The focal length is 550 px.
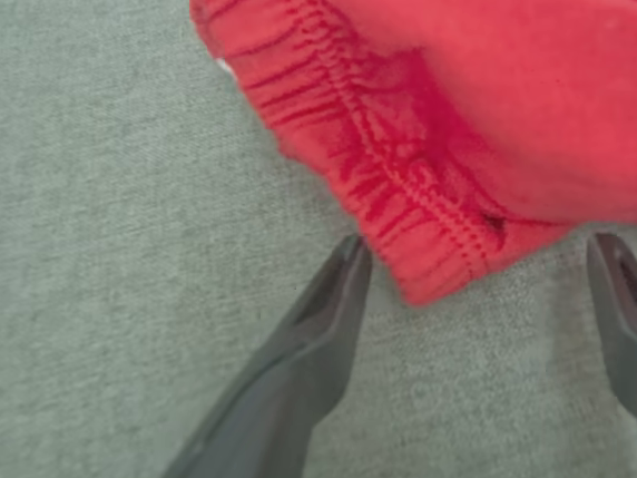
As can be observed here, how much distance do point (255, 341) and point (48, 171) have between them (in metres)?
0.07

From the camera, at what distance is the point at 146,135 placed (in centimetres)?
14.3

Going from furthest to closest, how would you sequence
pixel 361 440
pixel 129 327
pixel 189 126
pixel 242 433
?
pixel 189 126, pixel 129 327, pixel 361 440, pixel 242 433

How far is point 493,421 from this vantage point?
95 millimetres

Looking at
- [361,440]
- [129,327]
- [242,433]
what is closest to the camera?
[242,433]

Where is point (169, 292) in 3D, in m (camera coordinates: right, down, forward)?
(-0.028, 0.010, 0.121)

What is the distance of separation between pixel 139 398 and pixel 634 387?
0.284 feet

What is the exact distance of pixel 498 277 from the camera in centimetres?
10.6

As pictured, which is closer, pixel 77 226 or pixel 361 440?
pixel 361 440

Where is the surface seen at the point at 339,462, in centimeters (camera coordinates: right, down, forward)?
(0.4, 3.8, 10.0)

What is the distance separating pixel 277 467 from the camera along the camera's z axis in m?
0.07

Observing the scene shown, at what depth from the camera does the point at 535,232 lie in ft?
0.32

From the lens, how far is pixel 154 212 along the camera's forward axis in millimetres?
131

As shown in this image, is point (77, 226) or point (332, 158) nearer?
point (332, 158)

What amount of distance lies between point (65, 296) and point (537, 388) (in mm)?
95

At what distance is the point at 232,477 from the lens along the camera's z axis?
69 mm

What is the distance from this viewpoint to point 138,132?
144 mm

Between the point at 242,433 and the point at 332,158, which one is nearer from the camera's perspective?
the point at 242,433

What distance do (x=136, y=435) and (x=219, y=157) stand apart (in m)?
0.06

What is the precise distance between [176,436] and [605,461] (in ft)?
0.25

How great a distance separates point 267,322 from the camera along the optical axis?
0.371ft

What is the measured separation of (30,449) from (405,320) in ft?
0.23

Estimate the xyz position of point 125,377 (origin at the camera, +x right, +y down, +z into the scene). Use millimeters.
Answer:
(-34, 25, 116)
